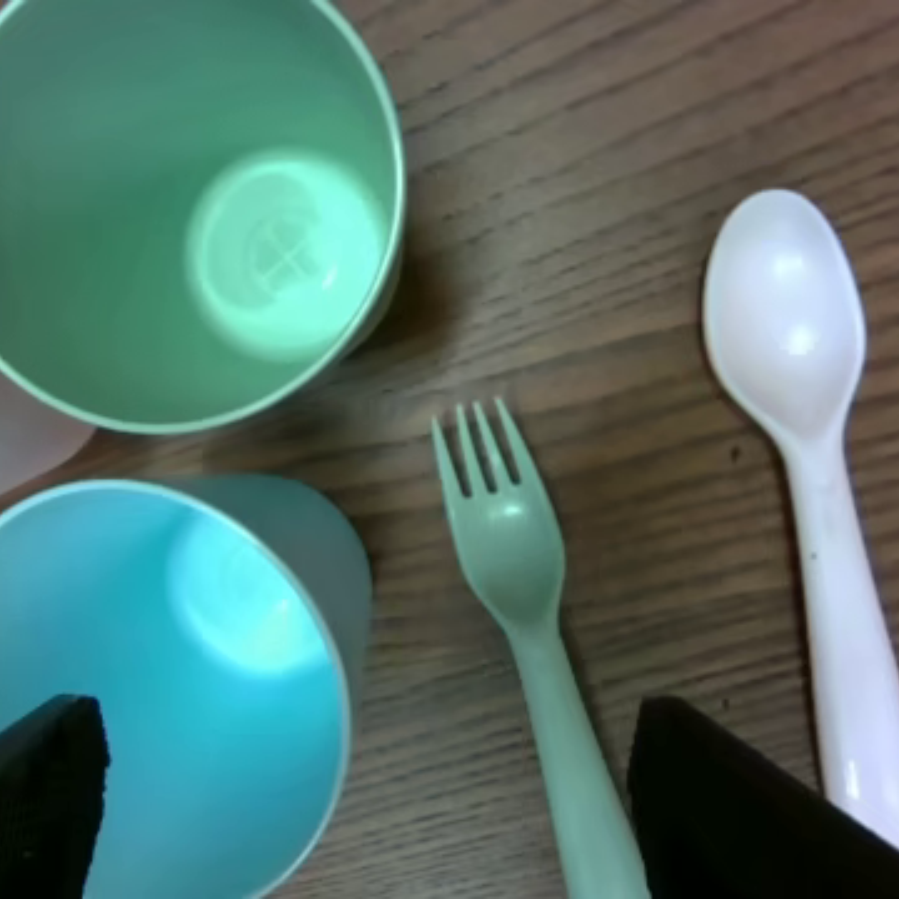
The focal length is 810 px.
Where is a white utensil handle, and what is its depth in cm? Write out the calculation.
Location: (875, 782)
Opposite edges: (812, 665), (890, 646)
Size in pixels = √((890 - 812)² + (665 - 646)²) = 80 px
Actual size ≈ 1.7 cm
Distance from the camera = focal length × actual size / size in pixels = 810 × 1.7 / 80 = 17.2 cm
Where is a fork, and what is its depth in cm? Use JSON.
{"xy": [503, 520], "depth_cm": 20.2}
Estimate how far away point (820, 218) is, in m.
0.173
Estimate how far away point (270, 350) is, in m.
0.209
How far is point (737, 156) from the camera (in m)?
0.186
